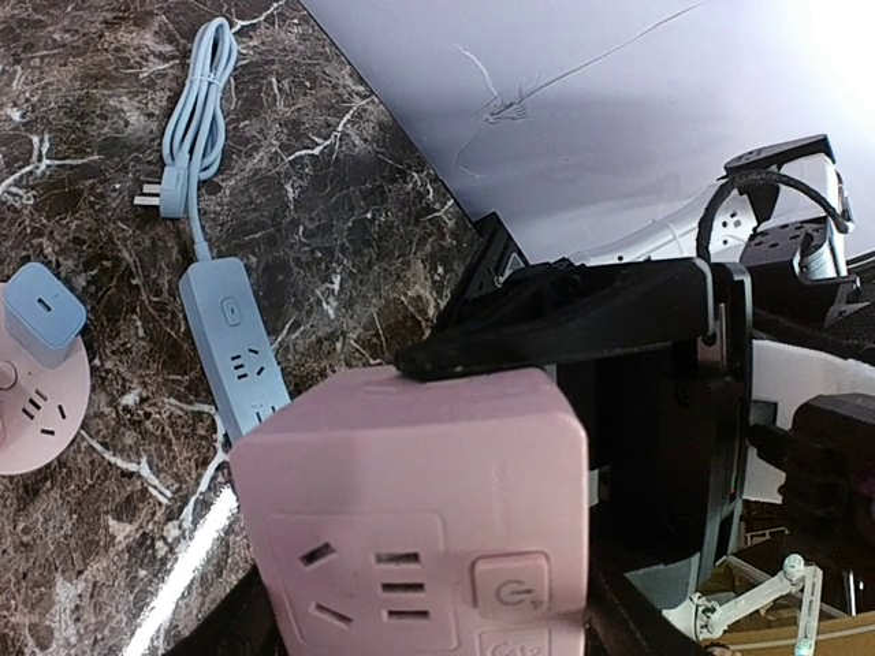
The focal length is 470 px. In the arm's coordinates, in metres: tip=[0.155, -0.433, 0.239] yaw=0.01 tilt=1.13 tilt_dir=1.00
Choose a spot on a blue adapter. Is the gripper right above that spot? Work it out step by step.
Blue adapter: pixel (41, 312)
Where the gripper would land: (148, 531)
Offset right in the image ≈ -0.090 m
Offset up in the image ≈ 0.088 m
Image right, in the arm's axes = (cos(yaw), sin(yaw)) = (cos(0.01), sin(0.01)) = (1.000, 0.010)
Image up, in the arm's axes = (-sin(yaw), cos(yaw)) = (-0.010, 1.000)
Move = offset right * image right + offset up * image up = -0.090 * (1.000, 0.010) + 0.088 * (-0.010, 1.000) = (-0.091, 0.087) m
Target = tip + move = (0.155, -0.433) + (-0.091, 0.087) = (0.064, -0.346) m
Distance to move = sqrt((-0.091)^2 + 0.087^2) = 0.126 m
Lined up (within 0.02 m)? 0.126 >= 0.02, so no
